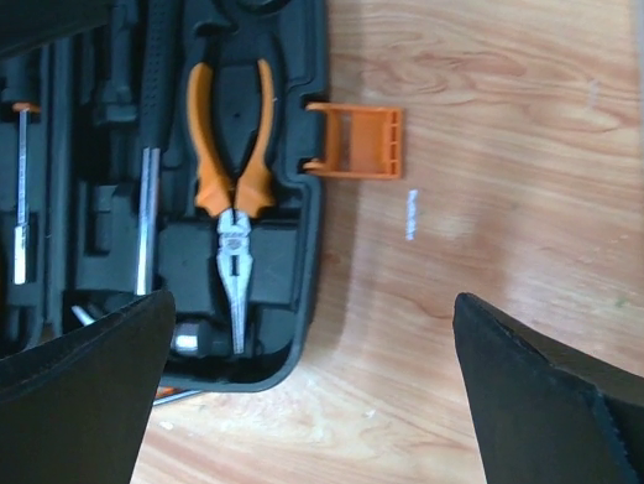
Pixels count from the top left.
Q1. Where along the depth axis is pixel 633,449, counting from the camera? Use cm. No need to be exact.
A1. 6

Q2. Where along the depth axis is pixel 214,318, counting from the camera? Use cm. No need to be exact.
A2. 25

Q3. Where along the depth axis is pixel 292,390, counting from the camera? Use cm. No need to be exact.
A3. 26

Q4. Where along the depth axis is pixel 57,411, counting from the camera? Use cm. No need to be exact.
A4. 9

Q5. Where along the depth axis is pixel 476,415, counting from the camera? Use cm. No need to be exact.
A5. 13

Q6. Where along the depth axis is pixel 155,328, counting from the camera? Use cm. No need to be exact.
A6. 14

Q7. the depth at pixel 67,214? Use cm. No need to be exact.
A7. 26

